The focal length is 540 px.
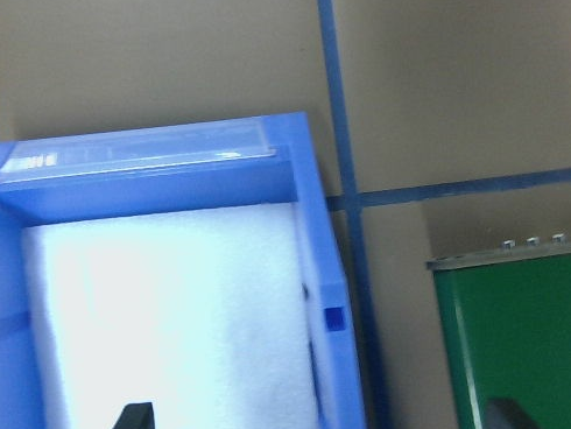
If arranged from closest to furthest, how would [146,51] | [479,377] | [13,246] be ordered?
[479,377] → [13,246] → [146,51]

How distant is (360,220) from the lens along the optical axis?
0.367m

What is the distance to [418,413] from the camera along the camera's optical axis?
1.192 feet

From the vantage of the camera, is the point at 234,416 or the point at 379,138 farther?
the point at 379,138

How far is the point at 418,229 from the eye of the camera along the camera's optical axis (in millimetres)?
368

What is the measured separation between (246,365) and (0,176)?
0.180 meters

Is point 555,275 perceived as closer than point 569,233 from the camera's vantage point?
Yes

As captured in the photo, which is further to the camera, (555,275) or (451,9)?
(451,9)

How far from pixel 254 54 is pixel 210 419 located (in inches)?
9.44

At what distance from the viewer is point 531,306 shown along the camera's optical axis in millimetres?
298

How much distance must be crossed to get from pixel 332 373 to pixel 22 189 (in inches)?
7.87

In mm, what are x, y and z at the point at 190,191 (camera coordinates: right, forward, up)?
(-57, 321, 14)

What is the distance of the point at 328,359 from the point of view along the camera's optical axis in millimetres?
231

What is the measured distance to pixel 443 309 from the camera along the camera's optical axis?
30.3cm

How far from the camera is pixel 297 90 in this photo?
0.369 m

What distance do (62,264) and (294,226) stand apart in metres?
0.147

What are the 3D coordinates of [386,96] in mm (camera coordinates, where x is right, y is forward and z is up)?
(68, 370, 80)

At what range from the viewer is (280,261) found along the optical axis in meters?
0.336

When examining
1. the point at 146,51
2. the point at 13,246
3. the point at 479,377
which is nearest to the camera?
the point at 479,377

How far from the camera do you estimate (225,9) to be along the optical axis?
0.370 metres

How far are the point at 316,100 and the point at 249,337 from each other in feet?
0.536

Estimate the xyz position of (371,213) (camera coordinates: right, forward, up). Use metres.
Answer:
(0.058, 0.367, 0.000)

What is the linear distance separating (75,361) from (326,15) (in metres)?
0.280
